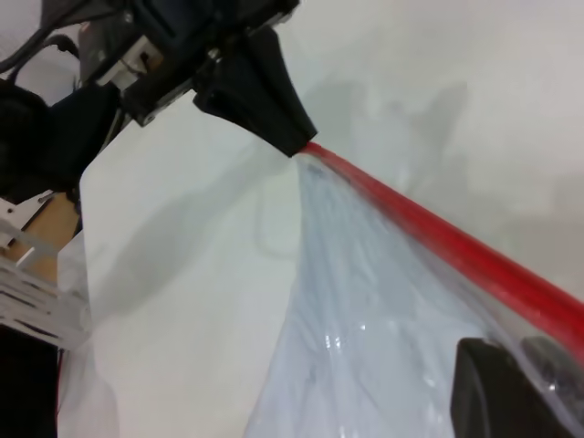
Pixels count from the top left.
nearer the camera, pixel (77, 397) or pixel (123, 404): Pixel (123, 404)
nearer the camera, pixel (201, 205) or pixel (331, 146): Pixel (331, 146)
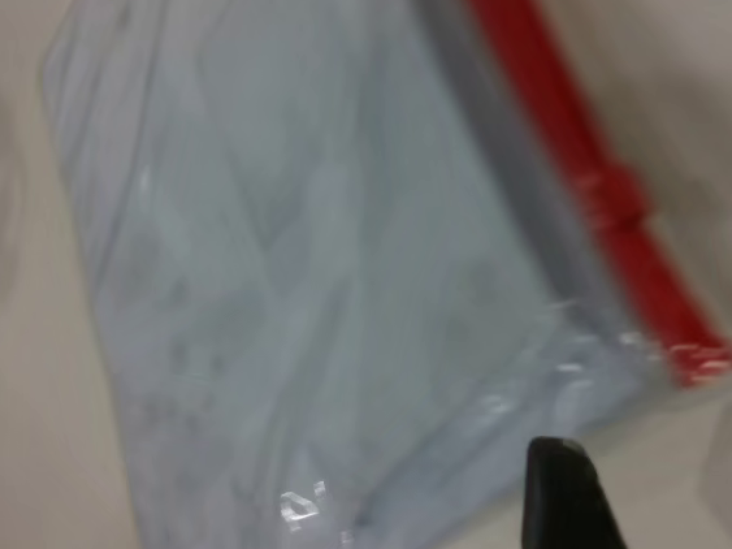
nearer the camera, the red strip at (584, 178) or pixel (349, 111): The red strip at (584, 178)
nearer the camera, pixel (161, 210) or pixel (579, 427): Pixel (579, 427)
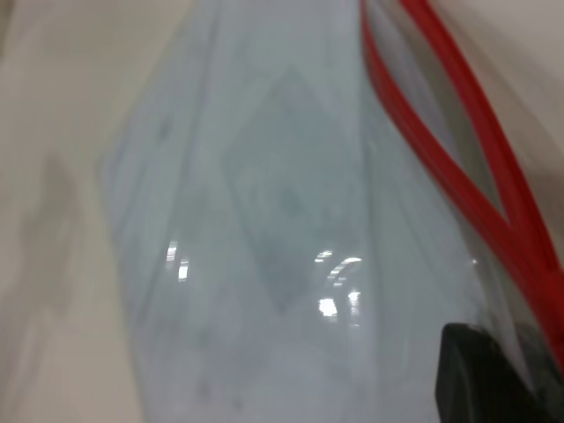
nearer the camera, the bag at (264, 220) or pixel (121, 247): The bag at (264, 220)
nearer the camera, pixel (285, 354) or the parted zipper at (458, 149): The parted zipper at (458, 149)
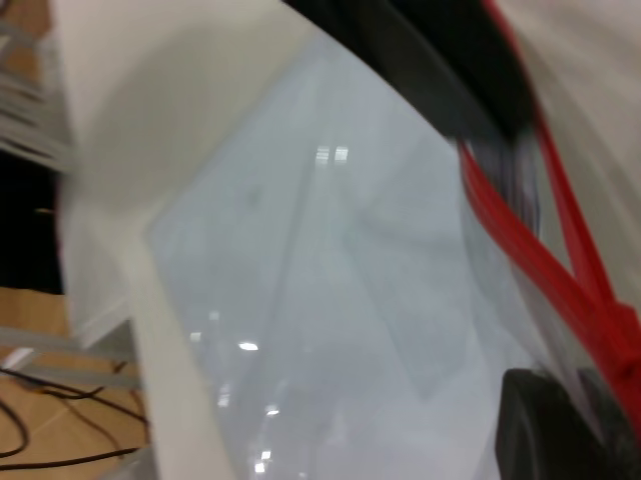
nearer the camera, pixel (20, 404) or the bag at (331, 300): The bag at (331, 300)
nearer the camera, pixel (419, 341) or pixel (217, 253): Pixel (419, 341)
